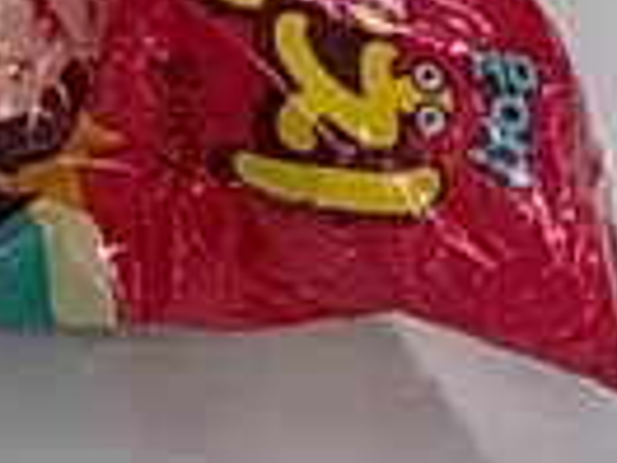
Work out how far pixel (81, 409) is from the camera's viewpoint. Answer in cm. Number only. 21.6
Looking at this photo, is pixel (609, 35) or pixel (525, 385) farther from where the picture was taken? pixel (609, 35)
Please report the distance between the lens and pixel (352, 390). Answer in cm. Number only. 25.2
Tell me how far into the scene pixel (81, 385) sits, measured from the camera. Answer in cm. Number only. 22.0
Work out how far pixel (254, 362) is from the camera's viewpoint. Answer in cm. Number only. 24.6
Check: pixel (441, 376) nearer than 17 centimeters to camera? No
